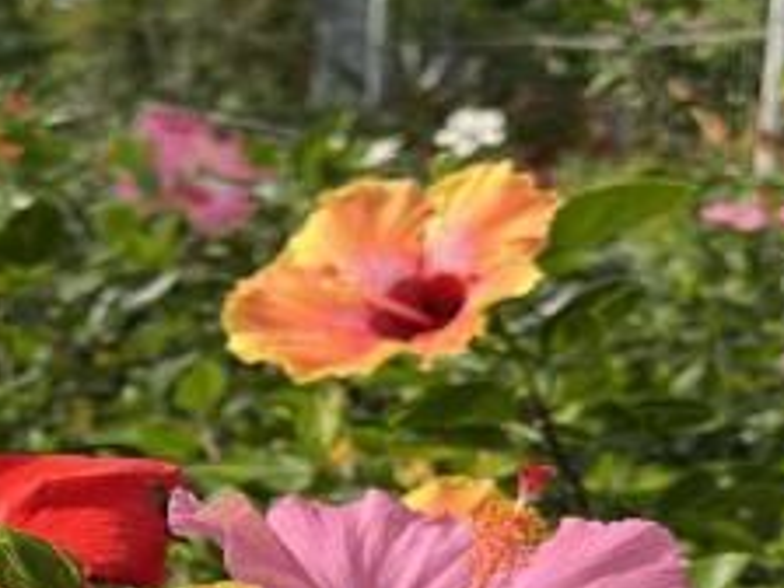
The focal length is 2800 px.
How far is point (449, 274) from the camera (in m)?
0.992
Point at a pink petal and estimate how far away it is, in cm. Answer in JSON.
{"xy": [344, 565], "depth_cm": 69.2}
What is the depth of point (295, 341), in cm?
98.2
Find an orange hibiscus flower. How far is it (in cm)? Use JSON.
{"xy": [393, 274], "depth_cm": 100.5}
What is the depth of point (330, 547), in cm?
69.2
